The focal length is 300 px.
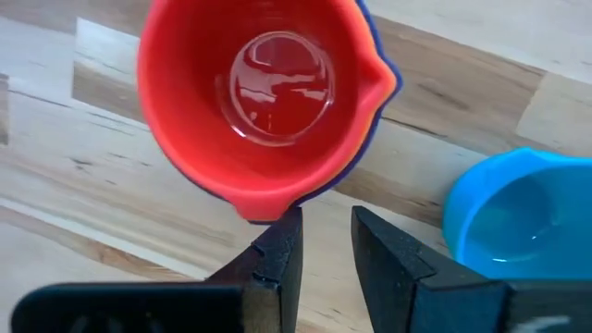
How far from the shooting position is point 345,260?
174 mm

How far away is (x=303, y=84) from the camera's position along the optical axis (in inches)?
5.53

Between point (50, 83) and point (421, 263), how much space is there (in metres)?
0.21

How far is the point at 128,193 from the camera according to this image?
18.3 cm

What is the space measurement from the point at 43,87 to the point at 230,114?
0.12m

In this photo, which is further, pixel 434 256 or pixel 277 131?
pixel 277 131

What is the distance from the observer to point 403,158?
0.15 metres

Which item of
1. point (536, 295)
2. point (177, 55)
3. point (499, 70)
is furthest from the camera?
point (499, 70)

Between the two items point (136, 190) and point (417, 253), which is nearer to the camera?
point (417, 253)

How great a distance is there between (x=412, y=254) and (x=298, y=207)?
4.4 centimetres

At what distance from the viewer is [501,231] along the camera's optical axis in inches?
6.07

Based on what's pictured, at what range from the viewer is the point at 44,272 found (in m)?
0.21

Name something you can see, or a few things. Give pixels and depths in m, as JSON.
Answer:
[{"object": "red measuring cup", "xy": [259, 92], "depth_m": 0.144}]

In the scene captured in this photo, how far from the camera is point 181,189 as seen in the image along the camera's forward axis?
17.7 centimetres

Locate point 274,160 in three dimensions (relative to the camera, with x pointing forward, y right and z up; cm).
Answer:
(12.9, -1.2, 0.3)

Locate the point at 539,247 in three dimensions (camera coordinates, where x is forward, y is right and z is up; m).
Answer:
(0.147, 0.118, -0.040)

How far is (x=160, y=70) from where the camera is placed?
105mm

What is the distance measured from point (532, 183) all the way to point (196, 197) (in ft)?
0.58
